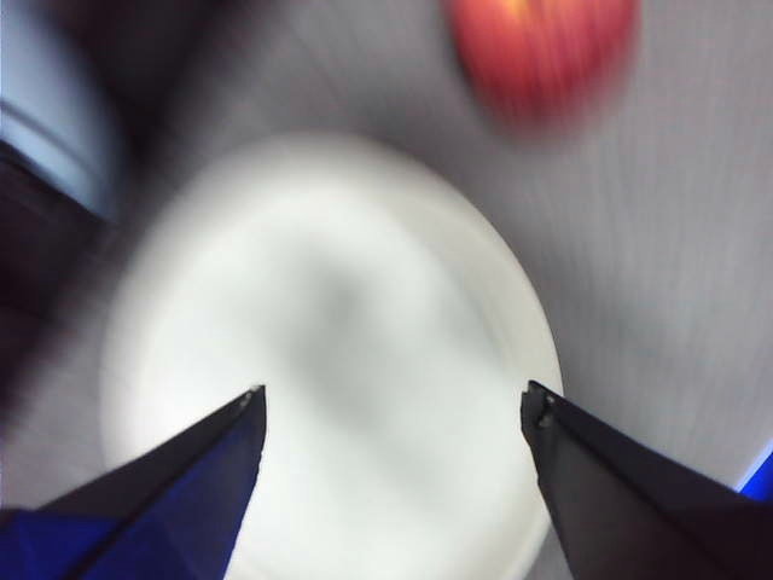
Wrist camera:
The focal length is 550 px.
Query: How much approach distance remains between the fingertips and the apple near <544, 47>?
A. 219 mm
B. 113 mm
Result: B. 113 mm
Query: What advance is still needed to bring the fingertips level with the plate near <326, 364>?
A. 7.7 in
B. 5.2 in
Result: B. 5.2 in
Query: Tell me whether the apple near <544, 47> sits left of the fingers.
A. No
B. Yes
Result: A. No
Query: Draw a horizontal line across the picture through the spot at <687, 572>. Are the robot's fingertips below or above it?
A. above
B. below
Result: A. above
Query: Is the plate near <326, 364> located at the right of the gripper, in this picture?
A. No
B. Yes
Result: A. No
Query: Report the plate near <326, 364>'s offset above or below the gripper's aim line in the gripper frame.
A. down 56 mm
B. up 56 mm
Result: A. down 56 mm
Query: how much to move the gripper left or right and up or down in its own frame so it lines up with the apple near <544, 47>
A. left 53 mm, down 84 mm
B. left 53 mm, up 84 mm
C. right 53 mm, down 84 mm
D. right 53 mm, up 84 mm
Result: D. right 53 mm, up 84 mm
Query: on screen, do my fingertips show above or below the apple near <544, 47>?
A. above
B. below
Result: B. below
